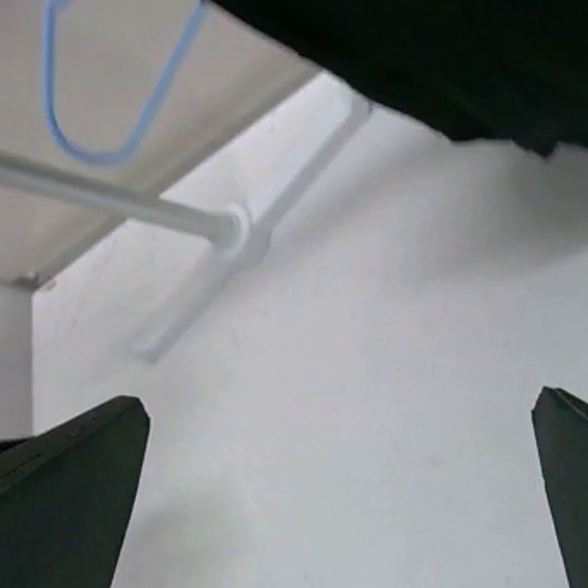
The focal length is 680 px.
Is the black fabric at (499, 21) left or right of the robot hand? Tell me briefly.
Relative to the gripper, the black fabric at (499, 21) is on the right.
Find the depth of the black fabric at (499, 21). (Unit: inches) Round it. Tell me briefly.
The distance from the camera to the black fabric at (499, 21) is 12 in.
